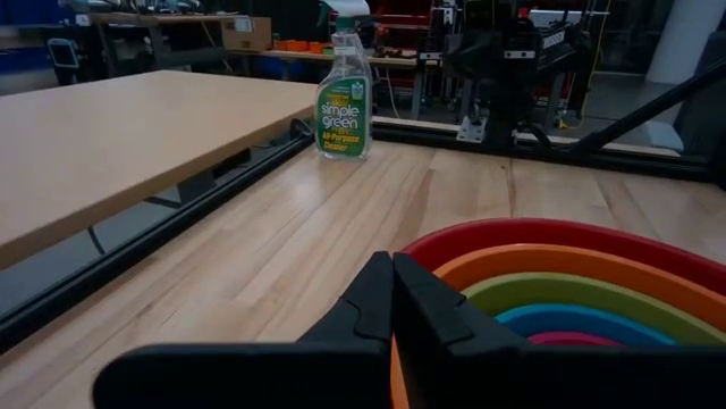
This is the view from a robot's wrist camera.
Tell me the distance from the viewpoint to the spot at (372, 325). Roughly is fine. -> ~0.06 m
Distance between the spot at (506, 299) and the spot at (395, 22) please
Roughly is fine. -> ~3.69 m
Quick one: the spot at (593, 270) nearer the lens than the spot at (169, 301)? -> yes
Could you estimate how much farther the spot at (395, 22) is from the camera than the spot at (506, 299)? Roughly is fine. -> ~3.21 m
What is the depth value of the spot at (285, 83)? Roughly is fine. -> ~1.11 m
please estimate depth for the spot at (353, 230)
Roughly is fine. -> ~0.46 m
